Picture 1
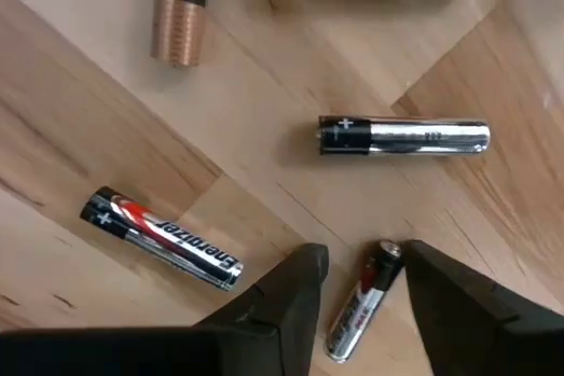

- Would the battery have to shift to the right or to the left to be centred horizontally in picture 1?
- right
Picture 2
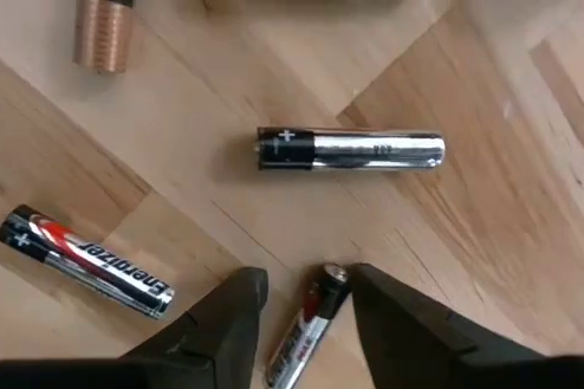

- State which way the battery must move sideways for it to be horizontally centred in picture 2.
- right
